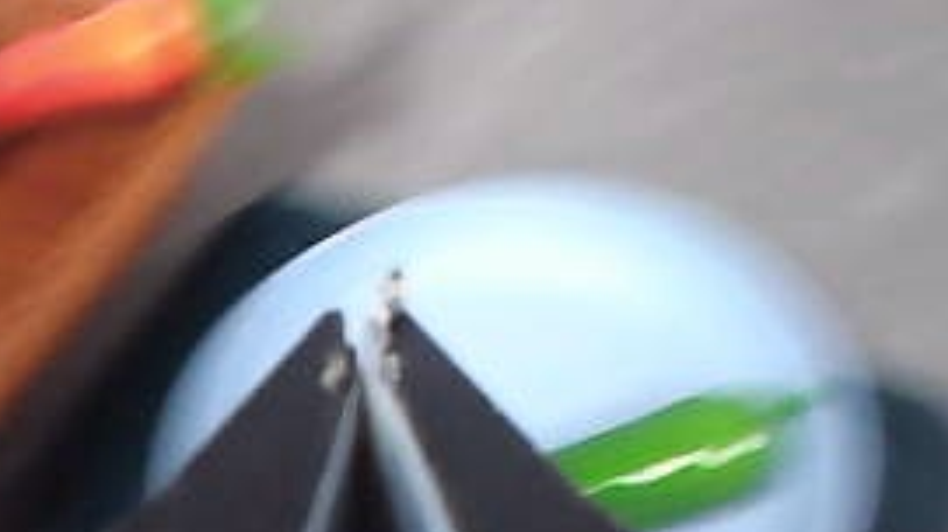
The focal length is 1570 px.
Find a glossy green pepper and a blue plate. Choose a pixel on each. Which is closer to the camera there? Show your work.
Glossy green pepper: pixel (690, 456), depth: about 44.3 cm
Blue plate: pixel (589, 299), depth: about 52.1 cm
Depths: 44.3 < 52.1
Closer: glossy green pepper
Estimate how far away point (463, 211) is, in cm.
53.8
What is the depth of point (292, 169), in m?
0.602
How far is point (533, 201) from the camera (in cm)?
53.7
